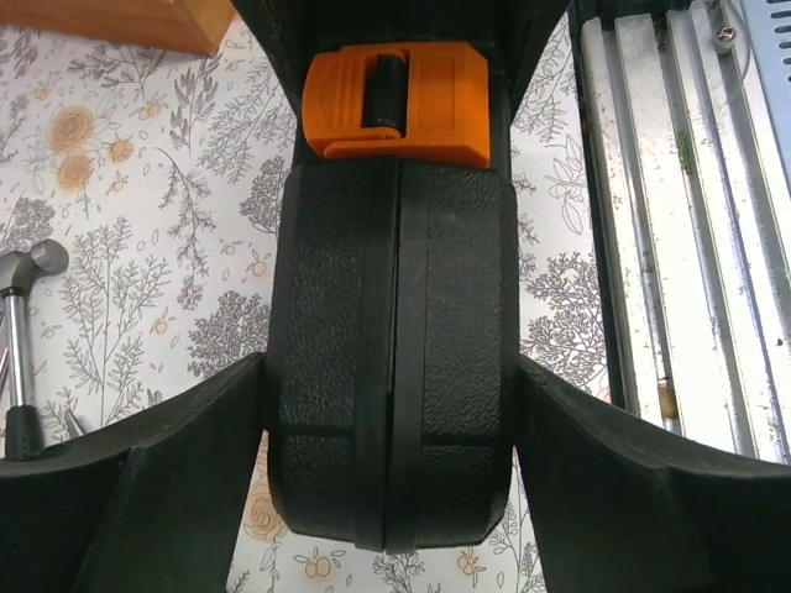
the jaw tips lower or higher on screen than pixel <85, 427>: higher
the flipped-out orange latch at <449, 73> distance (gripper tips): 8.7 centimeters
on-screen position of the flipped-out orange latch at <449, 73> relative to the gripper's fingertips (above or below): above
